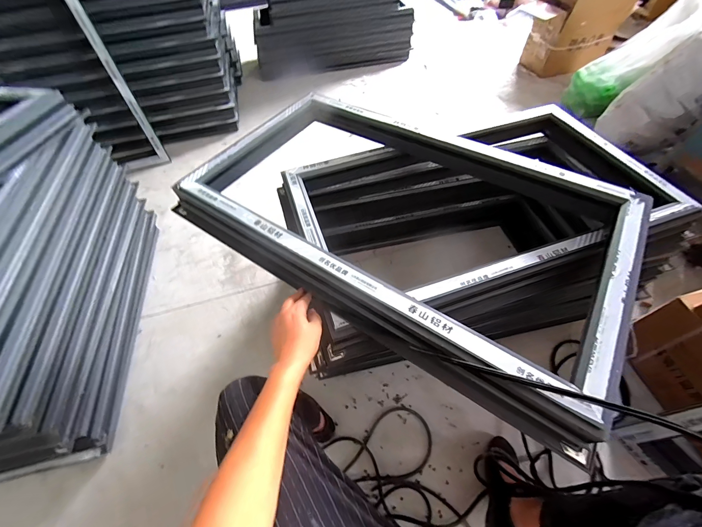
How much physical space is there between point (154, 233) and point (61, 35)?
964 millimetres

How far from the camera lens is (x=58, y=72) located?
1.37m

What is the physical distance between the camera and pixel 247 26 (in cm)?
207.0

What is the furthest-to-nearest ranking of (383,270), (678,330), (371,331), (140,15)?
(140,15), (383,270), (678,330), (371,331)

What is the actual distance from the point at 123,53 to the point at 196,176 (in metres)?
1.17

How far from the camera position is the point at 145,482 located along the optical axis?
0.79 metres

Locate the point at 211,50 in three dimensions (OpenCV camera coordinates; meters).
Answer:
(-0.693, -1.058, 1.484)

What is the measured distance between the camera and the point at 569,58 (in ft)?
6.62

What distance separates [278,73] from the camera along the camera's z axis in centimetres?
216.6

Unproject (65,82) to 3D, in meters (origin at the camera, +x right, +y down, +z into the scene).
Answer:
(-1.345, -0.852, 1.407)

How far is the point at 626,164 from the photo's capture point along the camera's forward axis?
752 millimetres

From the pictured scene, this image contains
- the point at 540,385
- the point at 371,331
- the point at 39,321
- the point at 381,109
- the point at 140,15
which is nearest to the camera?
the point at 540,385

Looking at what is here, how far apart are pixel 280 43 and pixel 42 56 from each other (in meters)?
1.30

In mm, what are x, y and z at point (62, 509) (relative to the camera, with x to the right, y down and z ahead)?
(-735, 628, 760)

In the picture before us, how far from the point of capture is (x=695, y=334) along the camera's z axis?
73.2 cm

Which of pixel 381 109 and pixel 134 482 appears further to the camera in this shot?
pixel 381 109

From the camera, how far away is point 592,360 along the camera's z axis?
0.41m

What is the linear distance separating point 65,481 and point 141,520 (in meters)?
0.23

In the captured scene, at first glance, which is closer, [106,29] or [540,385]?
[540,385]

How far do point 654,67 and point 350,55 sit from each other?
174.8 centimetres

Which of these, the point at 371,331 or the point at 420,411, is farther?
the point at 420,411

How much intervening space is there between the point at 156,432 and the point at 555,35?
2.74m

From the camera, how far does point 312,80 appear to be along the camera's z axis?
2214 mm
